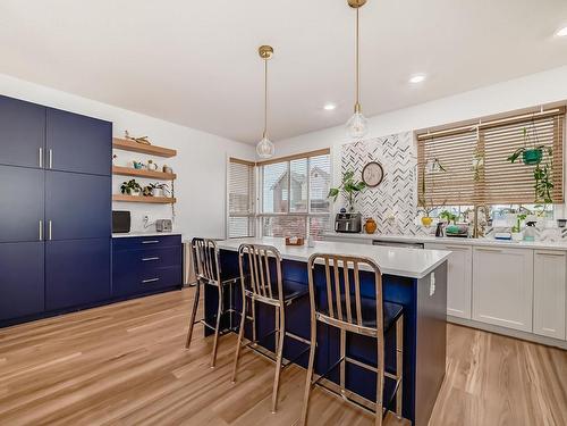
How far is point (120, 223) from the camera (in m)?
3.869
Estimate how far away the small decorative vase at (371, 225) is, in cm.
412.9
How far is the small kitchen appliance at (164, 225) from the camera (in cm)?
430.9
